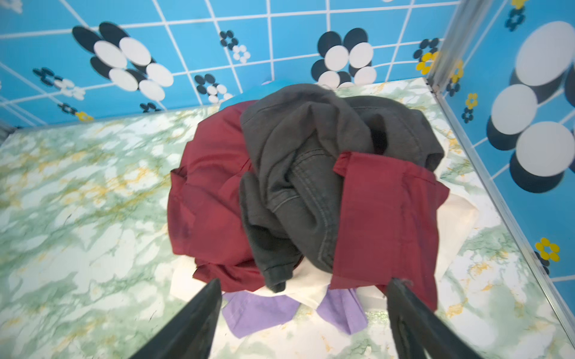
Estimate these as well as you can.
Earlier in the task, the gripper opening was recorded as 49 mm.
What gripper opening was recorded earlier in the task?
It was 49 mm.

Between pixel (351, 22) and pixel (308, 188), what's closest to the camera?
Closer: pixel (308, 188)

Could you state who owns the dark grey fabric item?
The owner of that item cannot be determined from the photo.

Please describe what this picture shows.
The picture shows a heap of maroon, dark grey, cream and lavender fabric on a marble-patterned surface, with blue tile-patterned walls decorated with flowers and ovals behind it and dark gripper tips at the lower edge.

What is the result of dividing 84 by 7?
Dividing 84 by 7 gives 12.

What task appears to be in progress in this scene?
The task appears to involve handling or sorting a pile of fabric items.

